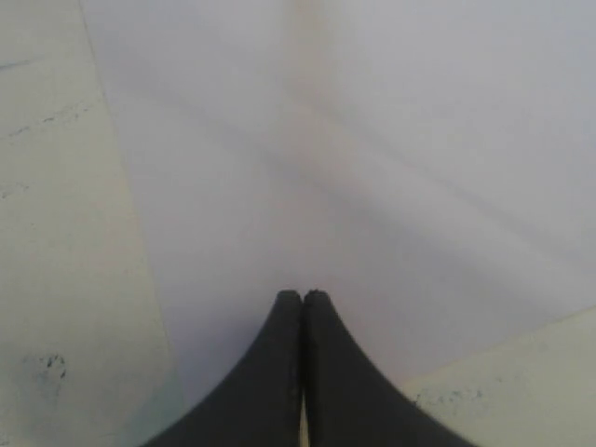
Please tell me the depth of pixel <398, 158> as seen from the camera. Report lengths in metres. 0.149
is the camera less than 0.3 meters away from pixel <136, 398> Yes.
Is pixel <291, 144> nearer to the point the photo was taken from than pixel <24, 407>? No.
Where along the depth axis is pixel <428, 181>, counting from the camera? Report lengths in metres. 0.148
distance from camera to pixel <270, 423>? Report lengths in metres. 0.064
